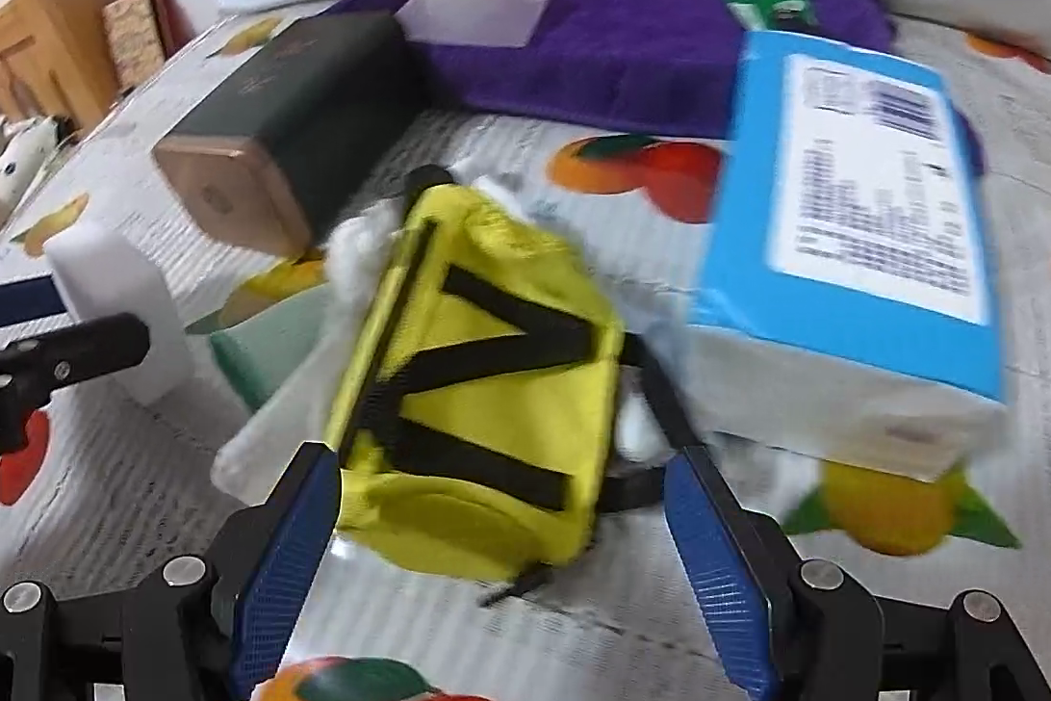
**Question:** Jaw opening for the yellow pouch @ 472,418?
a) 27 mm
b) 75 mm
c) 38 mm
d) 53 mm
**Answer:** b) 75 mm

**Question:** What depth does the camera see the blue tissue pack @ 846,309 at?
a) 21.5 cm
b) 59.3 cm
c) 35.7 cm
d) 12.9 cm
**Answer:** d) 12.9 cm

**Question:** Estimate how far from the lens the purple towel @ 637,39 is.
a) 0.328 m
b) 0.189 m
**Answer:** a) 0.328 m

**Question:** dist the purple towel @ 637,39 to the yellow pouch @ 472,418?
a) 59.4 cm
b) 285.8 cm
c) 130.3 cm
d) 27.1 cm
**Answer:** d) 27.1 cm

